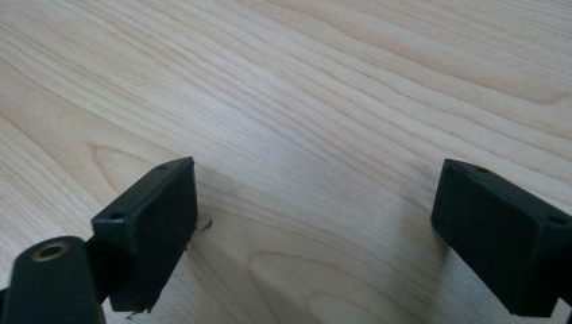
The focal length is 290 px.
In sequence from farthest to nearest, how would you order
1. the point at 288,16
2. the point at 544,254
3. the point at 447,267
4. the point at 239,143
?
the point at 288,16, the point at 239,143, the point at 447,267, the point at 544,254

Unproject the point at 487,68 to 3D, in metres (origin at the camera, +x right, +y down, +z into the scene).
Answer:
(0.092, -0.043, 0.133)

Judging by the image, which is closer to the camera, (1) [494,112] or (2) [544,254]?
(2) [544,254]

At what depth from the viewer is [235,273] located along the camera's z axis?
0.095 metres

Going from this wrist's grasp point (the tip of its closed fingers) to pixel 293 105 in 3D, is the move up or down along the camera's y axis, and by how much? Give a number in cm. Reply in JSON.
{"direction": "up", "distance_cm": 3.0}

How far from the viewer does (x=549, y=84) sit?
0.420 feet

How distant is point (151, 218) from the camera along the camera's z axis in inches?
2.58

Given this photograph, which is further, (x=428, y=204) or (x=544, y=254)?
(x=428, y=204)

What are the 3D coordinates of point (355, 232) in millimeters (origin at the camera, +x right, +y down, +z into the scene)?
(24, 24, 100)

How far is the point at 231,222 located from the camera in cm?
10.2

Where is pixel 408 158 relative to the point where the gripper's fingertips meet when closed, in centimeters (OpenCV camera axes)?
(3.8, -0.8, 0.0)

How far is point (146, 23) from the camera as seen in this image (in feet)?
0.486

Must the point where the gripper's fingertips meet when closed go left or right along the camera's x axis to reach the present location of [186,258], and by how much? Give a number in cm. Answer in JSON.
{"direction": "left", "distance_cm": 4.2}

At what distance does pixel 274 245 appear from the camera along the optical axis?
0.098 metres

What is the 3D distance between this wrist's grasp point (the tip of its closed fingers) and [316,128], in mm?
21

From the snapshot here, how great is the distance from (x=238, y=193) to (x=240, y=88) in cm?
4.9

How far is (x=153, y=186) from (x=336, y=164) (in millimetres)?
66

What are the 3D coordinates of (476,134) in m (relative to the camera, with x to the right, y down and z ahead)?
(0.077, -0.011, 0.117)

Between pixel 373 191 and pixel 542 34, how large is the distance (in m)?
0.123

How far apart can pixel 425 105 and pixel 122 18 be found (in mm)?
154

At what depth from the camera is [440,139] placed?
0.116 m

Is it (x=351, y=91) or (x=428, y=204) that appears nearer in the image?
(x=428, y=204)

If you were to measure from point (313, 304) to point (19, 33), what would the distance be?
7.33 inches

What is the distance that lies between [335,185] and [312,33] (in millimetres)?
80

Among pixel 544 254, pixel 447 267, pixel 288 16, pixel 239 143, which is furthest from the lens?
pixel 288 16

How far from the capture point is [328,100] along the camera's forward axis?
12.5cm

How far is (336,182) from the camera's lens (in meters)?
0.108
